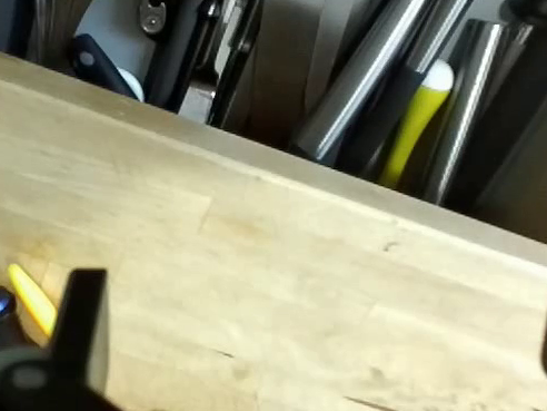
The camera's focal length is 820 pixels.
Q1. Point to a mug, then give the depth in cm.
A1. This image doesn't seem to have a mug in it.

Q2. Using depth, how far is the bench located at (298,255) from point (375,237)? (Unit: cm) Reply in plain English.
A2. Roughly 3.8cm in a straight line.

